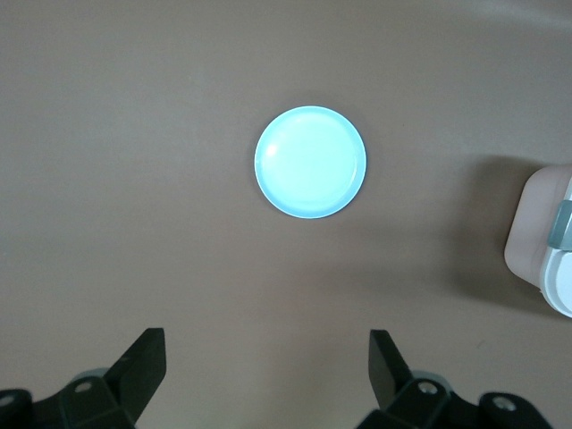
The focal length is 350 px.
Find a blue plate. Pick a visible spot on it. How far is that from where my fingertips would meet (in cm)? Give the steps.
Where the fingertips would meet: pixel (267, 349), depth ~ 16.4 cm
Blue plate: pixel (310, 151), depth ~ 58.8 cm
Ahead = object depth - fingertip depth = 58.8 - 16.4 = 42.4 cm
Right of the fingertips ~ 4.7 cm
Down from the fingertips ~ -17.6 cm
Total distance = sqrt(ahead**2 + right**2 + down**2) = sqrt(42.4**2 + 4.7**2 + (-17.6)**2) = 46.1 cm
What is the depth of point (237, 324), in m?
0.634
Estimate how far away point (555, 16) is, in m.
0.560
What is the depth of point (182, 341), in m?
0.640
